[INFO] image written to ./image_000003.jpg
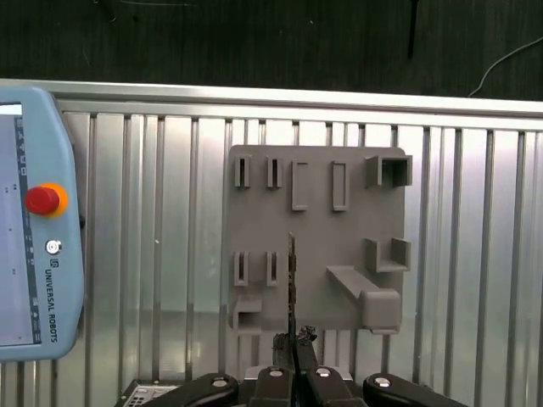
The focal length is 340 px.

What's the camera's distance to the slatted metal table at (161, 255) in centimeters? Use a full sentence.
From the viewpoint of this photo, the slatted metal table at (161, 255) is 39.6 cm away.
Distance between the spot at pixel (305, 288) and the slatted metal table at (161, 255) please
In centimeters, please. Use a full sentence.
Going straight from the spot at pixel (305, 288) to the slatted metal table at (161, 255) covers 17.4 cm.
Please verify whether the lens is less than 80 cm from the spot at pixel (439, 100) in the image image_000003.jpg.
yep
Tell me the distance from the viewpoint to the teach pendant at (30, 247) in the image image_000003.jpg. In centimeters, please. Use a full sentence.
As far as I can tell, the teach pendant at (30, 247) in the image image_000003.jpg is 35.9 cm from the camera.
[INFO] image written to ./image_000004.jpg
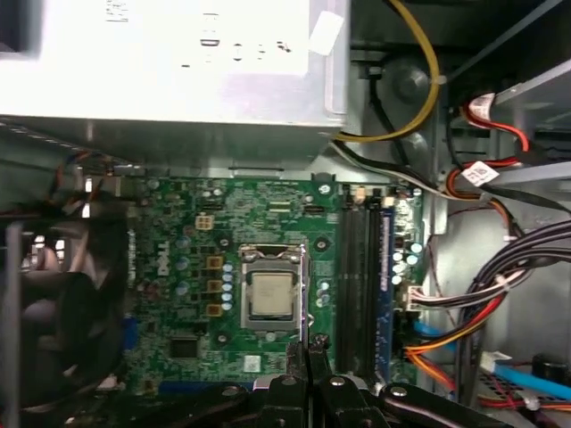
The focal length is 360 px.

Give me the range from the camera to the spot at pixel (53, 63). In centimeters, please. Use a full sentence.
Relative to the camera, the spot at pixel (53, 63) sits at a depth of 12.8 cm.
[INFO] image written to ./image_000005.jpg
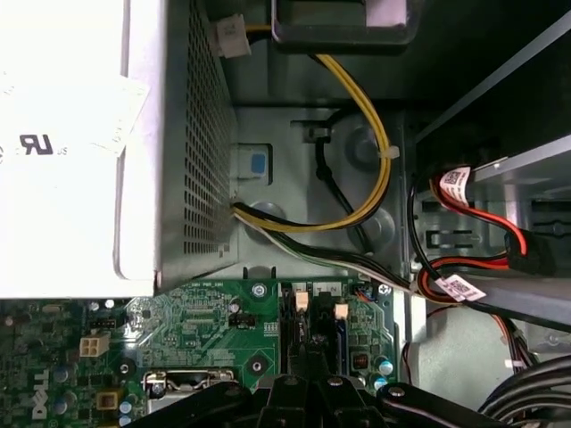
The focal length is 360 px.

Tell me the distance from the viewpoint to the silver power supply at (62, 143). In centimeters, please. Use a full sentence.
The silver power supply at (62, 143) has a depth from the camera of 6.7 cm.
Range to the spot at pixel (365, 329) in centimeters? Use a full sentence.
The range from the camera to the spot at pixel (365, 329) is 20.6 cm.
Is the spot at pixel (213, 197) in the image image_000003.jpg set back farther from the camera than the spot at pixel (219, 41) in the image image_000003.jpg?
nope
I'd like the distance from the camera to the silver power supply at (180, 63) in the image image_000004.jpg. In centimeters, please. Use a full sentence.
The silver power supply at (180, 63) in the image image_000004.jpg appears at a camera distance of 13.0 cm.
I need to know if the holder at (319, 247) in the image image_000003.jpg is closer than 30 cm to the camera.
nope
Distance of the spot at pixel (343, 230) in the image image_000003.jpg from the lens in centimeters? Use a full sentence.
Relative to the camera, the spot at pixel (343, 230) in the image image_000003.jpg sits at a depth of 39.5 cm.
